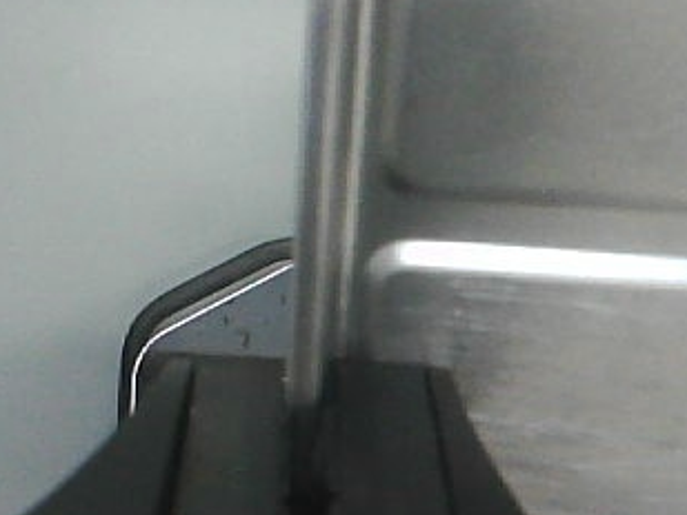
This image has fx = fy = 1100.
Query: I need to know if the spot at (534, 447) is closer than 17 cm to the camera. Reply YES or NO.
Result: YES.
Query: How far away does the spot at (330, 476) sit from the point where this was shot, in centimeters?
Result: 9.7 cm.
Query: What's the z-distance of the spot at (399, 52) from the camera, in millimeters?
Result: 117 mm.
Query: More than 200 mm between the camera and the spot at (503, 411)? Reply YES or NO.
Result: NO.
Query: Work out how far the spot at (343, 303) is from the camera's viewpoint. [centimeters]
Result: 12.3 cm.
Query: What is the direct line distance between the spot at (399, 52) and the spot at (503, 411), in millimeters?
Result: 44 mm.
